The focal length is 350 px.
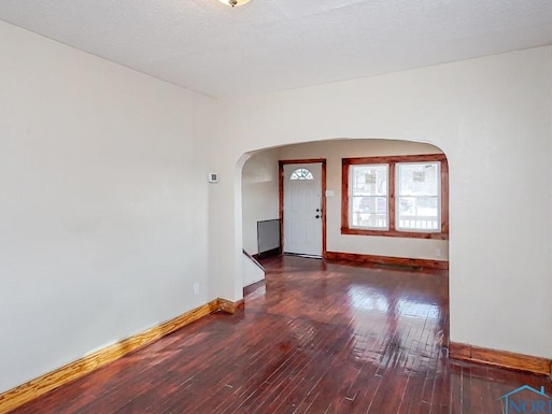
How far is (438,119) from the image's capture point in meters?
3.04

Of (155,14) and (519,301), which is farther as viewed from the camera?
(519,301)

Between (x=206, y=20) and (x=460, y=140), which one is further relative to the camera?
(x=460, y=140)

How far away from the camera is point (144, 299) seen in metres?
3.36

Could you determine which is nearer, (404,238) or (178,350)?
(178,350)

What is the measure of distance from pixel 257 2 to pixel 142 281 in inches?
102

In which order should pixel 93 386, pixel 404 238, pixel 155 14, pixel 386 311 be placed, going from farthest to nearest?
pixel 404 238
pixel 386 311
pixel 93 386
pixel 155 14

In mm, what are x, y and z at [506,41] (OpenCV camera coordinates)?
(1689, -1216, 2570)

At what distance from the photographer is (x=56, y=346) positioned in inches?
103

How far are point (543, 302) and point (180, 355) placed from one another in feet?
9.88

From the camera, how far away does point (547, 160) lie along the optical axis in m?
2.68

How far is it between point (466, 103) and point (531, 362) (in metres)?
2.13

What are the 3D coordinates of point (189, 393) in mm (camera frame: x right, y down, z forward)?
(-618, 1336, 2505)

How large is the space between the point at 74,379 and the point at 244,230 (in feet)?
14.5

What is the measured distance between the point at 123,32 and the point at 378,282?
4689mm

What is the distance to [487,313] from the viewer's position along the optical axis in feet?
9.57

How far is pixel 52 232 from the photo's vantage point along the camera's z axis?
2.60 metres

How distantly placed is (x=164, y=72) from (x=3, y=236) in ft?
6.25

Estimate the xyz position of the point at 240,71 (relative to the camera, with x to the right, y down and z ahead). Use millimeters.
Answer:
(-327, -1251, 3221)

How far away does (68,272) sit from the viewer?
2708 mm

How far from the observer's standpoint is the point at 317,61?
296 cm

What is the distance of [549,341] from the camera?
2.71 m

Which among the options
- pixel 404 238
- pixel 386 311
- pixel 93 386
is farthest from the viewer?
pixel 404 238
